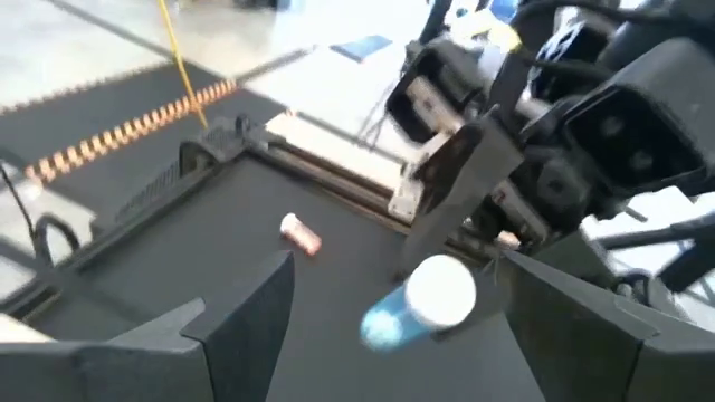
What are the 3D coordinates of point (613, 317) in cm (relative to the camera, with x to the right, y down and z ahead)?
(4.5, 2.0, 6.3)

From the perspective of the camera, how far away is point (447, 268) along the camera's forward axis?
14.6cm

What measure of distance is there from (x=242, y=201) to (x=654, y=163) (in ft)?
1.702

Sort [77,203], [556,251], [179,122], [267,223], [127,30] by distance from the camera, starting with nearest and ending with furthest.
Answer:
[556,251], [267,223], [77,203], [179,122], [127,30]

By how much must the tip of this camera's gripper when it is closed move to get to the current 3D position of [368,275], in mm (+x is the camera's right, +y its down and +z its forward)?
(1, 85, 423)

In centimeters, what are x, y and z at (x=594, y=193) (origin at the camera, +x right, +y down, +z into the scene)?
(11.4, -0.5, 17.5)

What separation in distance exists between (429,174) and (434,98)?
0.135ft

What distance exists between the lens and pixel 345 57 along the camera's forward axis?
141.99 inches

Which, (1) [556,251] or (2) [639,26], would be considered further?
(2) [639,26]

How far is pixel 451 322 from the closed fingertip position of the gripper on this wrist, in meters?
0.045

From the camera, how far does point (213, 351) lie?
0.198 ft

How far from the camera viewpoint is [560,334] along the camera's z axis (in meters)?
0.075

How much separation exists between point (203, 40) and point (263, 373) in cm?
341.6

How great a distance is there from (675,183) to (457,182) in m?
0.091

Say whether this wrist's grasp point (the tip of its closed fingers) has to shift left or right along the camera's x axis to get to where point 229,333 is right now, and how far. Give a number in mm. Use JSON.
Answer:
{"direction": "left", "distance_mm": 34}

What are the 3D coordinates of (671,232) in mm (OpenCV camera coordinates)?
(441, 40, 506)

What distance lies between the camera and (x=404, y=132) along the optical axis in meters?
0.215

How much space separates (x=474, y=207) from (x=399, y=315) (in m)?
0.058

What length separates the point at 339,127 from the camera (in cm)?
253.8

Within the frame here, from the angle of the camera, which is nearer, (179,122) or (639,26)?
(639,26)

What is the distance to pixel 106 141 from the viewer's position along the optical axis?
173.6 centimetres

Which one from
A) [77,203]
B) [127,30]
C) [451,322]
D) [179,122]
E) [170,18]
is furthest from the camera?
[170,18]

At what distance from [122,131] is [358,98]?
1.731 m

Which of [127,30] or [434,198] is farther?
[127,30]

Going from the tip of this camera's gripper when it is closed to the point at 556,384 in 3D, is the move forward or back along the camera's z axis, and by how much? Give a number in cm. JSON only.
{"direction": "back", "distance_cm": 3.2}

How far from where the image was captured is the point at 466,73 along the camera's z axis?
18.2 centimetres

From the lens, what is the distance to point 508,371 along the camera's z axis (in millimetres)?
479
